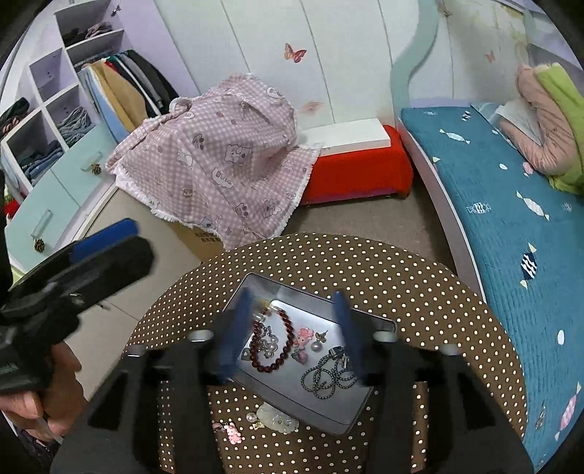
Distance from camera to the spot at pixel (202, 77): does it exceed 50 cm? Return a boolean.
true
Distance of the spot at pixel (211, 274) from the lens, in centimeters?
Roughly 32.0 cm from the viewpoint.
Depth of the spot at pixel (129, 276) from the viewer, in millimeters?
The camera is 75 mm from the spot at pixel (129, 276).
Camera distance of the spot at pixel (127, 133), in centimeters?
Roughly 76.3 cm from the viewpoint.
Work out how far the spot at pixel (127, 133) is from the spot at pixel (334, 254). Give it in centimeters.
I'd say 107.7 cm.
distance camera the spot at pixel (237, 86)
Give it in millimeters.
867 mm from the camera.
